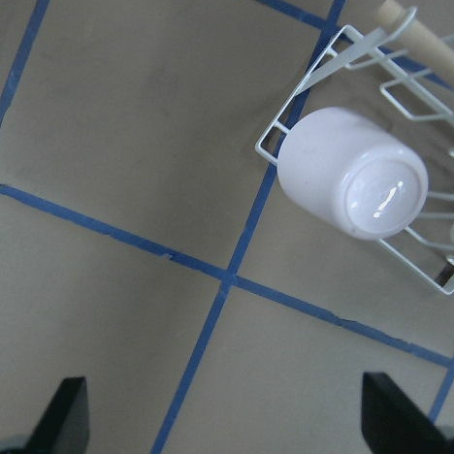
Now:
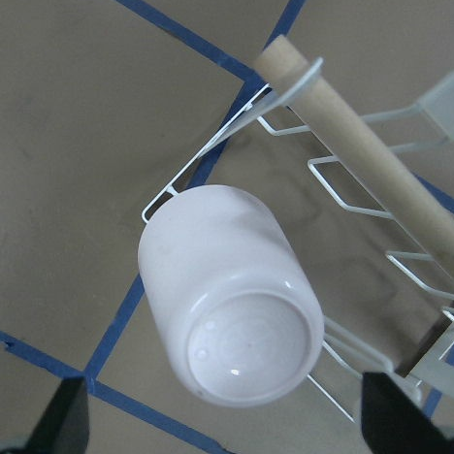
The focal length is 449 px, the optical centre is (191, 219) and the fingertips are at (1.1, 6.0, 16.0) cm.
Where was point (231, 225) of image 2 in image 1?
[354, 128]
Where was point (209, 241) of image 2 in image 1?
[342, 138]
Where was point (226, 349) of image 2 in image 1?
[368, 200]
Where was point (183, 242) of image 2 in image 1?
[324, 144]
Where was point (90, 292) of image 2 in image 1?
[225, 210]
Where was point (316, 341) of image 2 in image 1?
[424, 187]
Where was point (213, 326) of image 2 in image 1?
[358, 188]
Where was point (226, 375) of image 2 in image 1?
[369, 217]
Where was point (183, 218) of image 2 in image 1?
[317, 131]
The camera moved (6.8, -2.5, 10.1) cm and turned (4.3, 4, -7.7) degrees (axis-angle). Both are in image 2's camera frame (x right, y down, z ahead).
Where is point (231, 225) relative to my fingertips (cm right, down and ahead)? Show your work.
Match in image 1: (354, 128)
Lens distortion: small
Corrected for the turn = (354, 128) rotated by (-4.3, -4, 7.7) degrees = (326, 184)
Disparity in x = 326 - 231 = 95 px
Pixels from centre = 326 - 191 = 135 px
Depth = (focal length · move right - pixels from centre · move ahead) / disparity = (449 · 6.8 - 135 · 10.1) / 95 = (3053.2 - 1363.5) / 95 = 1689.7 / 95 = 17.8 cm
Right of the camera = (x - centre x) · depth / focal length = (231 - 191) · 17.8 / 449 = 1.6 cm
Down from the camera = (y - centre y) · depth / focal length = (225 - 219) · 17.8 / 449 = 0.2 cm
Offset = (right, down, depth) - fingertips = (1.6, 0.2, 17.8) - (1.1, 6.0, 16.0) = (0.5, -5.8, 1.8) cm
Would closing now pinch that exact spot? no
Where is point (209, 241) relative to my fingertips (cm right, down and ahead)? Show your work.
Match in image 1: (342, 138)
Lens distortion: small
Corrected for the turn = (342, 138) rotated by (-4.3, -4, 7.7) degrees = (314, 192)
Disparity in x = 314 - 209 = 105 px
Pixels from centre = 314 - 191 = 123 px
Depth = (focal length · move right - pixels from centre · move ahead) / disparity = (449 · 6.8 - 123 · 10.1) / 105 = (3053.2 - 1242.3) / 105 = 1810.9 / 105 = 17.2 cm
Right of the camera = (x - centre x) · depth / focal length = (209 - 191) · 17.2 / 449 = 0.7 cm
Down from the camera = (y - centre y) · depth / focal length = (241 - 219) · 17.2 / 449 = 0.8 cm
Offset = (right, down, depth) - fingertips = (0.7, 0.8, 17.2) - (1.1, 6.0, 16.0) = (-0.4, -5.2, 1.2) cm
Would closing now pinch that exact spot? no
